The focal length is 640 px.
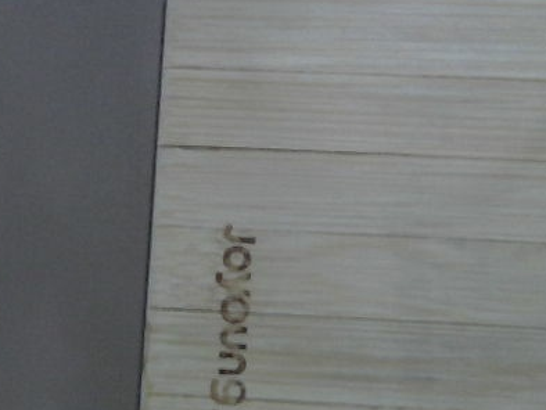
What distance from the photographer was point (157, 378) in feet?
0.59

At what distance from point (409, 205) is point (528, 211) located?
0.03 meters

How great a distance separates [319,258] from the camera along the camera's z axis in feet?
0.60

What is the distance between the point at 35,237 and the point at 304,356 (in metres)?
0.09

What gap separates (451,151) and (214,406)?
9.8 centimetres

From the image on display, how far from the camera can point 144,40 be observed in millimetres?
196

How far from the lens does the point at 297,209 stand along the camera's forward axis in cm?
18.3

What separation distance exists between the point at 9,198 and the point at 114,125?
3.9cm

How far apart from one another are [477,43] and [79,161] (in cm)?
12.3

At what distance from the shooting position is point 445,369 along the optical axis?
179 mm

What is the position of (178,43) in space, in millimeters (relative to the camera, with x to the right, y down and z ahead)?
(-28, -48, 187)

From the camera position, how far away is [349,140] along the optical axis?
0.604 feet

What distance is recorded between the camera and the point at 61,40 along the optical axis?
0.20 meters

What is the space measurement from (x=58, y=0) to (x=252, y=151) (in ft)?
0.26

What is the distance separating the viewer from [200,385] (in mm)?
179

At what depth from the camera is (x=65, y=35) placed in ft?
0.65

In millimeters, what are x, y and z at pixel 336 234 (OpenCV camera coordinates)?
(18, 8, 182)

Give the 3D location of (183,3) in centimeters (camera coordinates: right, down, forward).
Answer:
(-2.7, -6.0, 18.8)
